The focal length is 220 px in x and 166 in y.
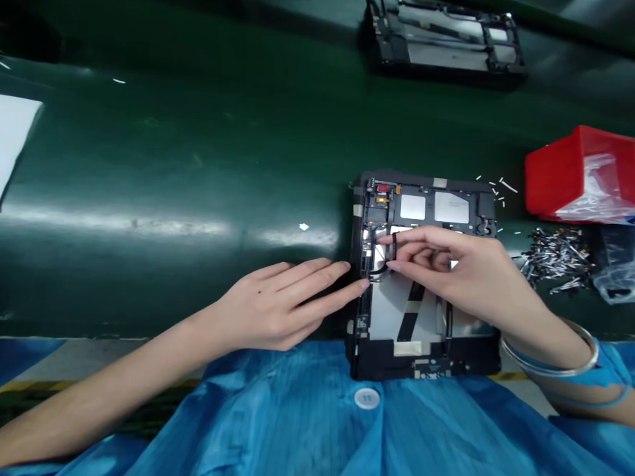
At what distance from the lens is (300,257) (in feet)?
0.837

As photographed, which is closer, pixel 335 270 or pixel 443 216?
pixel 335 270

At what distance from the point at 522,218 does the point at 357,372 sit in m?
0.336

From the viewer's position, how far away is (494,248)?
0.461 ft

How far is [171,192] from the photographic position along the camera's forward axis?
0.249 metres

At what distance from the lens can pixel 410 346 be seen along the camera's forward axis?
0.205m

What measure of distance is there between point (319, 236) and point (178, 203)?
15.8 cm

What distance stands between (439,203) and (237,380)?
1.025 ft

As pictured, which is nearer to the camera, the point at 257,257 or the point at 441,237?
the point at 441,237

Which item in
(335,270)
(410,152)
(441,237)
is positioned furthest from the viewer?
(410,152)

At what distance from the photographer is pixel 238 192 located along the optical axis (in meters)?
0.255

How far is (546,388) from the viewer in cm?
20.2

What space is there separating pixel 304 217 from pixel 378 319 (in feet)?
0.516

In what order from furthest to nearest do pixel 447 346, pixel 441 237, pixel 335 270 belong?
pixel 447 346, pixel 335 270, pixel 441 237

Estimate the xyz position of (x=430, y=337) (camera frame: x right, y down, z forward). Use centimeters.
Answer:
(10.8, 12.6, 21.0)

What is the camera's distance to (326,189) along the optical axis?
0.264 meters

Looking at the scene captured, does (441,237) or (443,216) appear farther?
(443,216)

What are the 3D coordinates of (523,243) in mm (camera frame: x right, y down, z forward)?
(290, 10, 293)

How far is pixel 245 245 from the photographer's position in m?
0.247

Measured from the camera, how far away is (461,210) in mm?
223

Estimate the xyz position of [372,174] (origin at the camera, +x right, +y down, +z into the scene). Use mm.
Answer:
(55, -84, 215)

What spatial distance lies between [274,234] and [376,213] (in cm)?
11.6

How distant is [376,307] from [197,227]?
21.0cm
